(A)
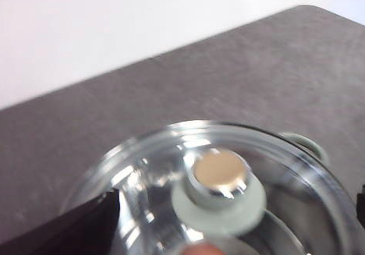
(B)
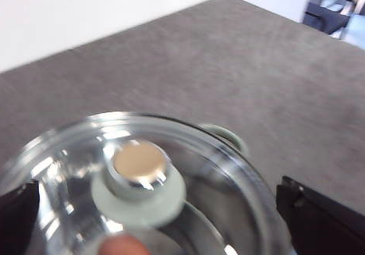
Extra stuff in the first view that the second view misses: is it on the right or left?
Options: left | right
left
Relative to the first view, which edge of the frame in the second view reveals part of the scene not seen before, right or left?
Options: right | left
right
